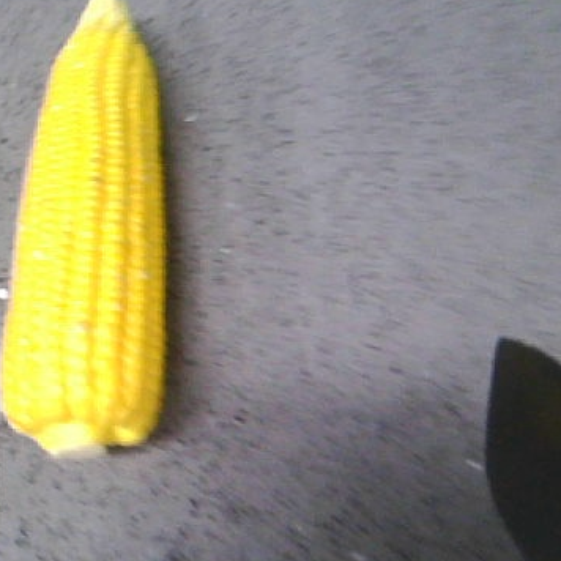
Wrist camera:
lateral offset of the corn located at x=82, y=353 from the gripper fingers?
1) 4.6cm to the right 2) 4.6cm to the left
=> 2
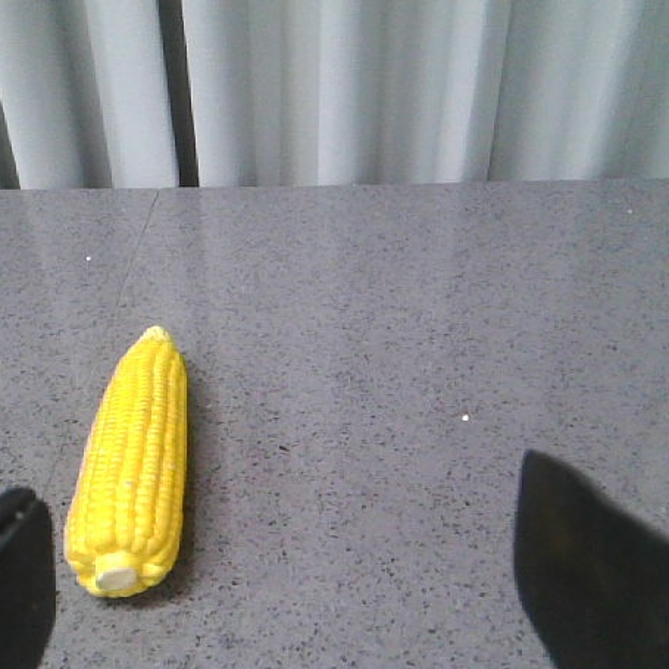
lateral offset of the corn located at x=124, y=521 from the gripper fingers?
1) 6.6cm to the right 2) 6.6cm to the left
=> 2
